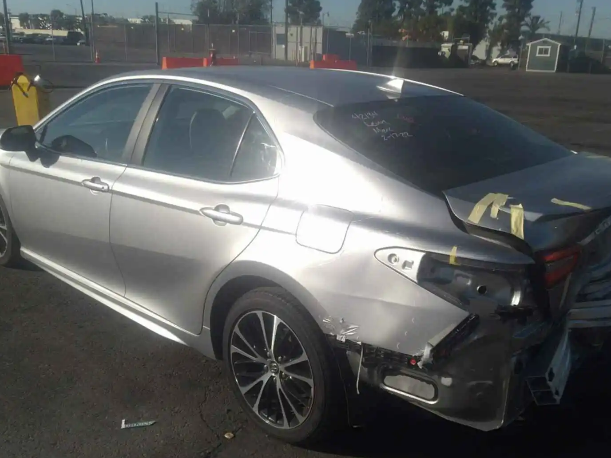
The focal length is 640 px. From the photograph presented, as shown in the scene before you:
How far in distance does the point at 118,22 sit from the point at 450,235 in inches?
2028

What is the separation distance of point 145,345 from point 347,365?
1.81m

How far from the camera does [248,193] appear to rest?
3.07 metres

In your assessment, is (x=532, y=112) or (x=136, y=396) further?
(x=532, y=112)

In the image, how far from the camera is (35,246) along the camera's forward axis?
4.63m

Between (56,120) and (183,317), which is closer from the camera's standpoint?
(183,317)

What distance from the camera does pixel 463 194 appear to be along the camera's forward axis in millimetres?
2663

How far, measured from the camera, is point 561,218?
2463mm

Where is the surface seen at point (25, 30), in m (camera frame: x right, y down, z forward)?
(-34.38, -24.37, 79.92)

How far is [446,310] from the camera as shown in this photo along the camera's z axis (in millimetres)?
2359

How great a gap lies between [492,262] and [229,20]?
75.2 m

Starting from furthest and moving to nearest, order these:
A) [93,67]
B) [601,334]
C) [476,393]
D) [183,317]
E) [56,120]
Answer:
[93,67], [56,120], [183,317], [601,334], [476,393]

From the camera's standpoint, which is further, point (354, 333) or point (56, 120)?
point (56, 120)

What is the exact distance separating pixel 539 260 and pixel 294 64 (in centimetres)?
3438

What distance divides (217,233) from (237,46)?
38029mm

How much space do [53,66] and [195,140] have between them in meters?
28.3

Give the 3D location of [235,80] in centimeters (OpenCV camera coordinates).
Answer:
(-38, -81, 350)

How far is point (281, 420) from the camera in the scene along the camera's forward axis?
3.05m

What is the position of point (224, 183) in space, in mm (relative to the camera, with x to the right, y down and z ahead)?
(-406, -228, 3208)

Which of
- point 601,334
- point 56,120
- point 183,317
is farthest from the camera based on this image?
point 56,120

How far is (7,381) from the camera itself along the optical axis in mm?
3576

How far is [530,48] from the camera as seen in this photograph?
64.3 m

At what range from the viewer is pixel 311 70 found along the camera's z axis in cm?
391
